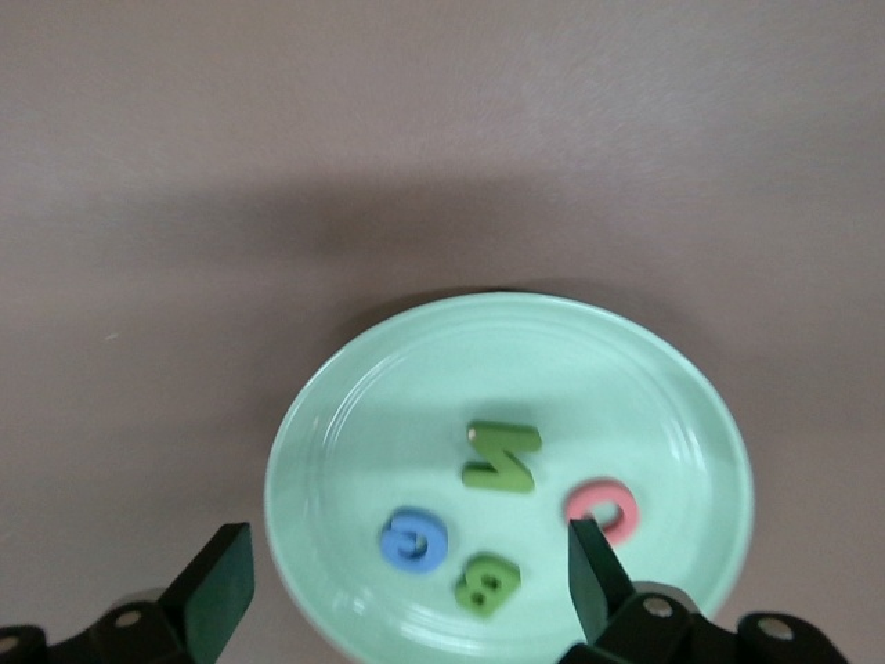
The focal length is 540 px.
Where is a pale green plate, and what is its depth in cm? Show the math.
Location: (369, 443)
Edges: (267, 478), (750, 478)
Span in pixels = 750 - 267 = 483 px
Actual span ≈ 19.2 cm
Depth = focal length · actual span / span in pixels = 540 · 19.2 / 483 = 21.5 cm
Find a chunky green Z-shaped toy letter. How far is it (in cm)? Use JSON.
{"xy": [495, 441], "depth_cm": 23.0}
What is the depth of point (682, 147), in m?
0.20
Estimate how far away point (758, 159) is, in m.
0.20
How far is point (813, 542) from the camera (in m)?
0.24
